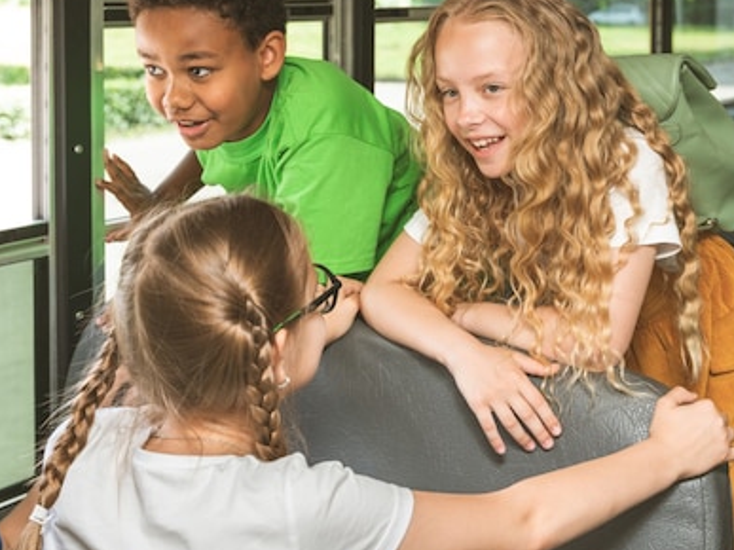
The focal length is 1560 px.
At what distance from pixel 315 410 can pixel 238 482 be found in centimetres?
54

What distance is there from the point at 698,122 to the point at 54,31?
41.9 inches

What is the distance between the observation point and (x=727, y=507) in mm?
1791

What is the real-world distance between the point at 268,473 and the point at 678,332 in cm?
90

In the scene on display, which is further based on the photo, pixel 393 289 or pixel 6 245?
pixel 6 245

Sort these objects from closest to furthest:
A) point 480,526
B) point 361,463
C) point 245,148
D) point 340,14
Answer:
1. point 480,526
2. point 361,463
3. point 245,148
4. point 340,14

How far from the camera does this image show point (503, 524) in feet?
5.57

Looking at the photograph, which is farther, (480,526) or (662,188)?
(662,188)

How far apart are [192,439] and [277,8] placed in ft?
3.31

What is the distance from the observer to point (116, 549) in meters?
1.67

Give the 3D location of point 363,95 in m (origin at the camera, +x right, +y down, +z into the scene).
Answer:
(-0.01, -0.30, 2.61)

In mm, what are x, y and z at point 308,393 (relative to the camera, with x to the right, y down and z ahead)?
(-82, 166, 2181)

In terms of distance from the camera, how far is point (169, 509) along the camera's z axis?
64.6 inches

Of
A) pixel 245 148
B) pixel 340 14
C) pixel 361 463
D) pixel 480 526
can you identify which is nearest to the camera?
pixel 480 526

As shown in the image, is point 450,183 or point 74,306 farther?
point 74,306

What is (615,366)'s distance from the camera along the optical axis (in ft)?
6.36

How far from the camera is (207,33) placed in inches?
94.4

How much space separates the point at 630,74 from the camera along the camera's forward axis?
233 cm

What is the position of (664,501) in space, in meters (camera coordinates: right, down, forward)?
(0.35, 0.26, 1.81)

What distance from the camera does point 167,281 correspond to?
65.1 inches

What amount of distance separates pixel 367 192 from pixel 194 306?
0.79m

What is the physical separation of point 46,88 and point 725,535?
1.42 m

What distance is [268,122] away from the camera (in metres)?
2.52
